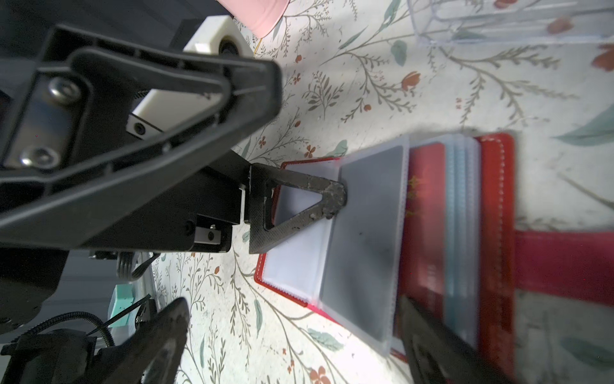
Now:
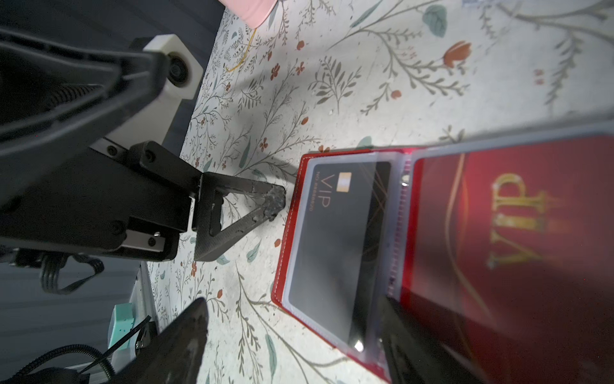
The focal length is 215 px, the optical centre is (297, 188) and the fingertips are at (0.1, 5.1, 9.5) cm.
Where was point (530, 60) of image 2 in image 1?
[454, 90]
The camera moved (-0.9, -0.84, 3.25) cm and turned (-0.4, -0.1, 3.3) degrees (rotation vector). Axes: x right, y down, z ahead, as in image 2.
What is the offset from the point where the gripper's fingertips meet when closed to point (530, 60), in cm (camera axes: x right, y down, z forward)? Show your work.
In image 1: (454, 90)
Lens distortion: small
Without the rotation = (454, 90) rotated by (0.4, 0.1, -3.3) degrees = (449, 79)
Disparity in x = 449 - 530 = -81 px
Pixels from centre = 449 - 297 = 152 px
Depth = (focal length · move right - pixels from centre · move ahead) / disparity = (215 · (-0.9) - 152 · 3.25) / (-81) = (-193.5 - 494) / (-81) = -687.5 / (-81) = 8.5 cm
Right of the camera ≈ 9.2 cm
Down from the camera ≈ -4.7 cm
Offset = (right, down, depth) - fingertips = (9.2, -4.7, 8.5) - (0.1, 5.1, 9.5) = (9.1, -9.8, -1.0) cm
Between the fingers? no
